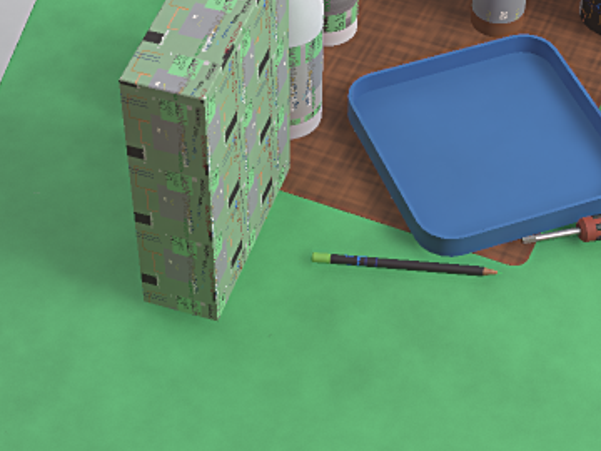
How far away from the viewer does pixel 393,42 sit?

1.36 m or so.

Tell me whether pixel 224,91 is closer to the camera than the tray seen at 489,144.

Yes.

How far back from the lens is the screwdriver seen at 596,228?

That's 1.20 m.

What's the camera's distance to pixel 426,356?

Roughly 1.15 m.

